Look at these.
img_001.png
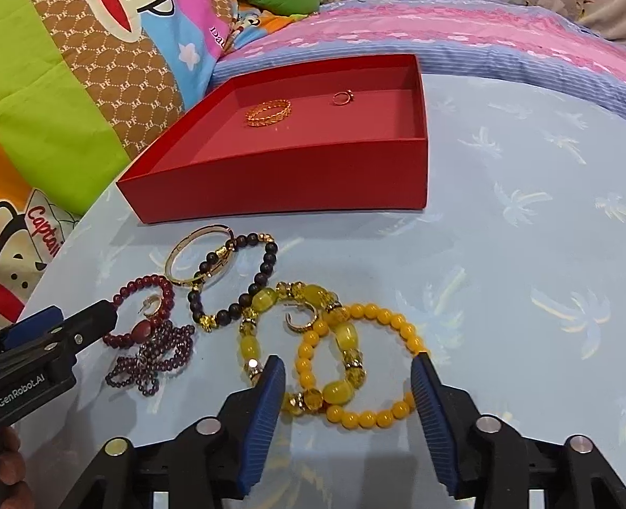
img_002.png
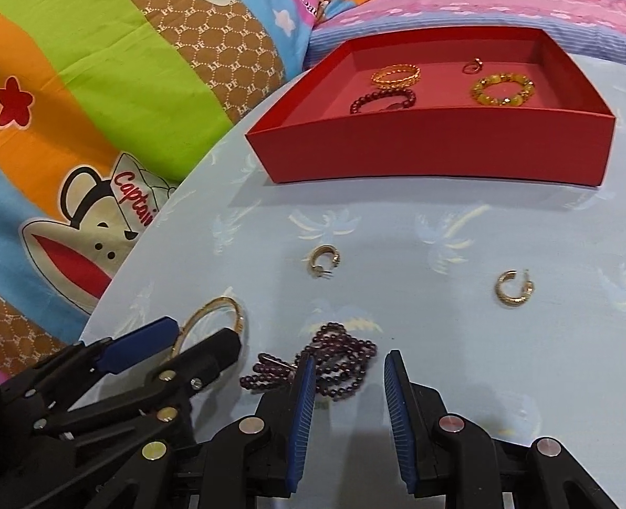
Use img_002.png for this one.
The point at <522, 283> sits 13.0 cm from the camera.
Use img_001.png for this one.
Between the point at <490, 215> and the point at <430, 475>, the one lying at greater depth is the point at <490, 215>.
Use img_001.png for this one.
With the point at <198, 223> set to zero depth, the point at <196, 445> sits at -18.4 cm.
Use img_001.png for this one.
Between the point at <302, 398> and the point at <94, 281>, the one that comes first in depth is the point at <302, 398>.
